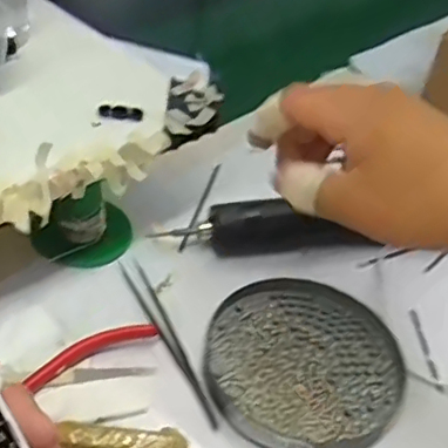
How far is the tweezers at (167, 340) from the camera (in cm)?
41.3
